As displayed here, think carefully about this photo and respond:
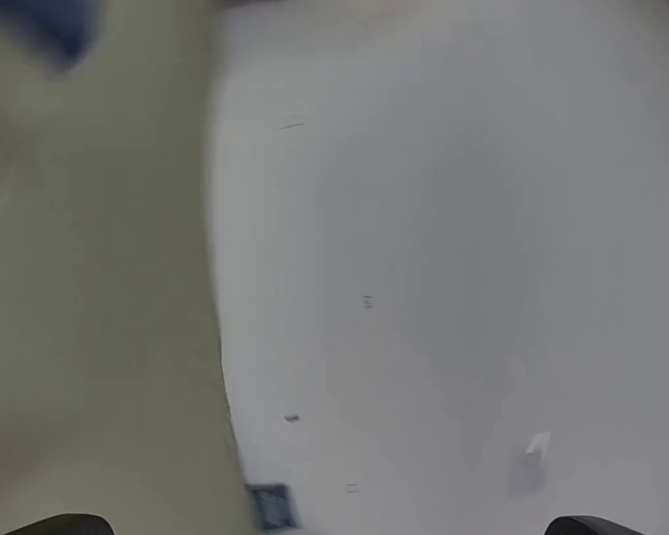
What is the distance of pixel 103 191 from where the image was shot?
57.8 centimetres

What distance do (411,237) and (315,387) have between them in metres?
0.563

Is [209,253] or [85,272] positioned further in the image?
[209,253]

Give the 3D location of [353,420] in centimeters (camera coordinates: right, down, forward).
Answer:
(6.2, 47.8, 110.6)

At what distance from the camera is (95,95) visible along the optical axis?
1.780 feet

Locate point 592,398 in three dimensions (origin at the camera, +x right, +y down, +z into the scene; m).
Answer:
(0.951, 0.437, 1.099)

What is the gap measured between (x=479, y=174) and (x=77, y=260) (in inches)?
46.11

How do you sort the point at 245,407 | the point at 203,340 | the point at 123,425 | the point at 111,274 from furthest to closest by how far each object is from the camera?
the point at 245,407, the point at 203,340, the point at 111,274, the point at 123,425

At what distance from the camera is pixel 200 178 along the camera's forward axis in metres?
1.212

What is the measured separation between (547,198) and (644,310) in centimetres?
60.7

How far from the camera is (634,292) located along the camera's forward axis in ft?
3.756

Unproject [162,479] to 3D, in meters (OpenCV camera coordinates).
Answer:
(-0.312, 0.364, 0.544)

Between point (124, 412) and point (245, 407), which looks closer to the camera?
point (124, 412)

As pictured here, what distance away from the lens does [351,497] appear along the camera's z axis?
3.512 ft

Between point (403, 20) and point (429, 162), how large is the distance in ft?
2.124

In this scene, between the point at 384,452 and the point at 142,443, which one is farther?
the point at 384,452

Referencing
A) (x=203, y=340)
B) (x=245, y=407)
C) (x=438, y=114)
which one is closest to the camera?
(x=203, y=340)

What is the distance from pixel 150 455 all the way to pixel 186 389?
0.837 ft

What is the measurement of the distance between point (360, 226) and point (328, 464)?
773 mm

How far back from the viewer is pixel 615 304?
3.742 feet

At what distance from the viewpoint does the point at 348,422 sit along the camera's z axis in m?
1.105

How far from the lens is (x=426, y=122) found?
123.1 cm

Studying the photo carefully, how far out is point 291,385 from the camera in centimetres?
112.2
